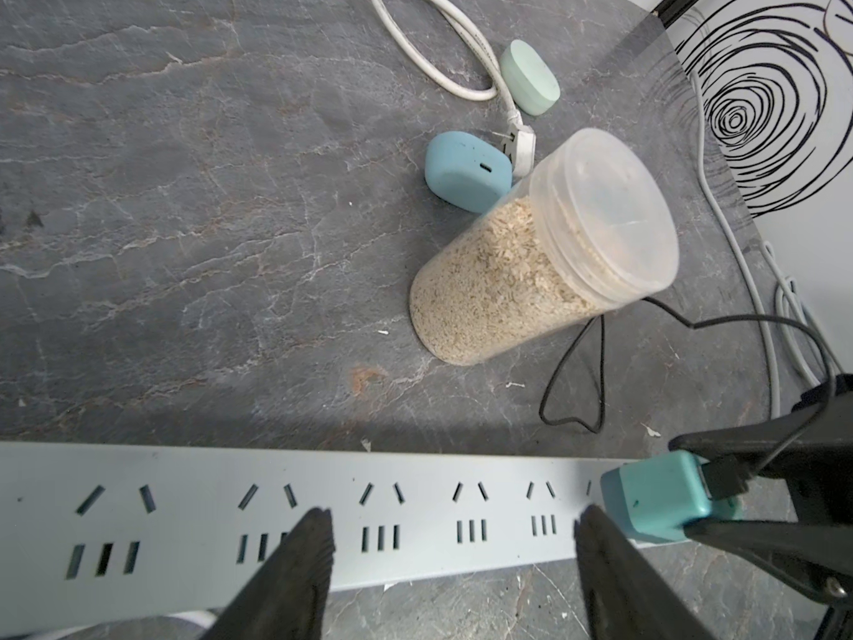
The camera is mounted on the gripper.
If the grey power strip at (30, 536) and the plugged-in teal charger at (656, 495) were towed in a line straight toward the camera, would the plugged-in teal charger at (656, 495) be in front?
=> No.
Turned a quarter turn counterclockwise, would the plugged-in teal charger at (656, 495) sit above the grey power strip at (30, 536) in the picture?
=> Yes.
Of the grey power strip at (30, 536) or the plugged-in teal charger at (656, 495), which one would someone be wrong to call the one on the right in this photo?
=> The grey power strip.
